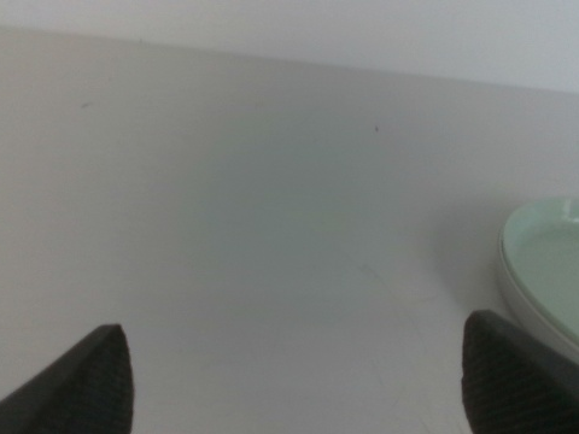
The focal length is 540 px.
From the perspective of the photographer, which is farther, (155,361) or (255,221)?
(255,221)

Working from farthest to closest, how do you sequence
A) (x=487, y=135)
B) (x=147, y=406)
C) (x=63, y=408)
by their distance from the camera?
(x=487, y=135)
(x=147, y=406)
(x=63, y=408)

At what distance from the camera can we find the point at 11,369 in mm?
251

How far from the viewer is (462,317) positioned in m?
0.33

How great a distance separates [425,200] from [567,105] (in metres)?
0.33

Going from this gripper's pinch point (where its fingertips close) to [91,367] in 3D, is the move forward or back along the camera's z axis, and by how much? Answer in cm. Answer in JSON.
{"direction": "back", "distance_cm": 2.3}

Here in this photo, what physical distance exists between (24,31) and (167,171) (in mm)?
287

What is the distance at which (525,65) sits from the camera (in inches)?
25.57

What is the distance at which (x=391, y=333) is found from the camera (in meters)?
0.31

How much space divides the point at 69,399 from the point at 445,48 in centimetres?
62.1

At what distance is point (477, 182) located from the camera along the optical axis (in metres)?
0.47

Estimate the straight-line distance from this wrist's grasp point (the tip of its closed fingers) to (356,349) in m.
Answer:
0.18

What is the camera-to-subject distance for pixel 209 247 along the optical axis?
1.118 ft

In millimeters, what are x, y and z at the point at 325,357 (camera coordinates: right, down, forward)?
(19, 73, 284)

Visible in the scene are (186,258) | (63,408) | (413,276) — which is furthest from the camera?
(413,276)

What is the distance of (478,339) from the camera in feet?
0.36

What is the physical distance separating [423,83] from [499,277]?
343mm

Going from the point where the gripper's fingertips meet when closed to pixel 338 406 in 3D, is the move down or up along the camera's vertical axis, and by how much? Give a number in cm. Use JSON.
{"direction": "down", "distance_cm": 6.2}

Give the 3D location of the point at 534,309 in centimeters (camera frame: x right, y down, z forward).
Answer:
(14.5, 5.4, 32.3)

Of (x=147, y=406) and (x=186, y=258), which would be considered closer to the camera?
(x=147, y=406)

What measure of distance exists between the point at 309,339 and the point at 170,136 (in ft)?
0.73

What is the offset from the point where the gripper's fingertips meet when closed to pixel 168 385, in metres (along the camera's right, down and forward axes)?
(-0.060, 0.049, 0.135)

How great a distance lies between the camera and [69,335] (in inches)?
10.70

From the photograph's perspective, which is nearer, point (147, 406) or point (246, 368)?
point (147, 406)

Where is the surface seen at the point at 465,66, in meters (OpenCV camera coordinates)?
(0.206, -0.176, 0.643)

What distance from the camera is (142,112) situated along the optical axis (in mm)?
463

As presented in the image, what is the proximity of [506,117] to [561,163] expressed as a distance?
0.306 feet
